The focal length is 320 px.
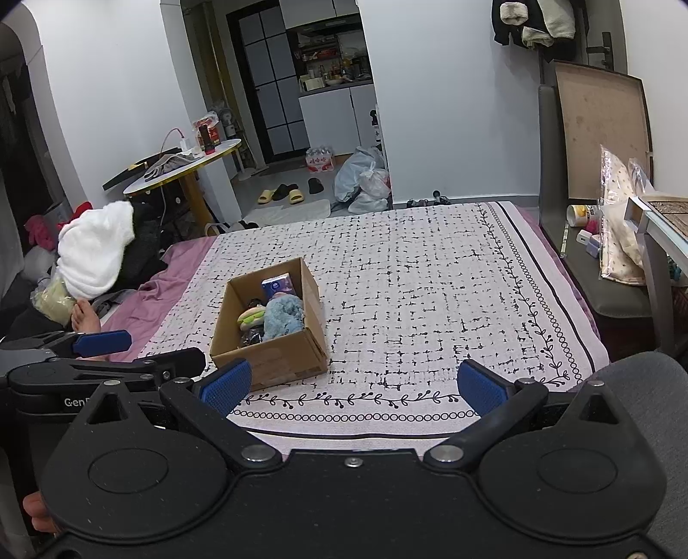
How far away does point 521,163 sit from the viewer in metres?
1.55

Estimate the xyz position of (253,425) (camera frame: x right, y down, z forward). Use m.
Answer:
(-0.146, 0.208, 0.423)

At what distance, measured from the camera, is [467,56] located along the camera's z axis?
1.24m

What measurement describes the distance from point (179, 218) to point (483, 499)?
1.86 meters

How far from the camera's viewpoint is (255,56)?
106.47 inches

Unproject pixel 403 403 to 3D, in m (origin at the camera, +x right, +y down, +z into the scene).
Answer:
(0.070, 0.166, 0.418)

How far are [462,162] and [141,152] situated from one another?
6.593 ft

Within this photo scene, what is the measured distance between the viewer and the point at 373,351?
0.50 meters

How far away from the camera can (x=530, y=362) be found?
0.41 meters

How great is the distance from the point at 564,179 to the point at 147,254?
1.29 m

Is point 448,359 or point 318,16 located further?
point 318,16

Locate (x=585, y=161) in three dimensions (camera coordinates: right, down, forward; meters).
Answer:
(0.641, -0.337, 0.667)

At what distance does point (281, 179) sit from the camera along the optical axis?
2.86m

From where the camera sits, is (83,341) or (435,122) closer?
(83,341)

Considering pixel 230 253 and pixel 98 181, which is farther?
pixel 98 181

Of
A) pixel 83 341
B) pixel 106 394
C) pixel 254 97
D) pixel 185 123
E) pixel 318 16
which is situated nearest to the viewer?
pixel 106 394

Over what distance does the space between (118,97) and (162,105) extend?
328 millimetres

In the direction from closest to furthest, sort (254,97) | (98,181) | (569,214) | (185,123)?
(569,214) → (98,181) → (185,123) → (254,97)

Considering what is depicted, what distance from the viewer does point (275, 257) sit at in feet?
2.67

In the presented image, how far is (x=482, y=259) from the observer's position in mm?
642

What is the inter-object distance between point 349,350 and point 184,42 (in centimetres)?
219.2

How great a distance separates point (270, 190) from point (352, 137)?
898 millimetres

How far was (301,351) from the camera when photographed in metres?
0.43
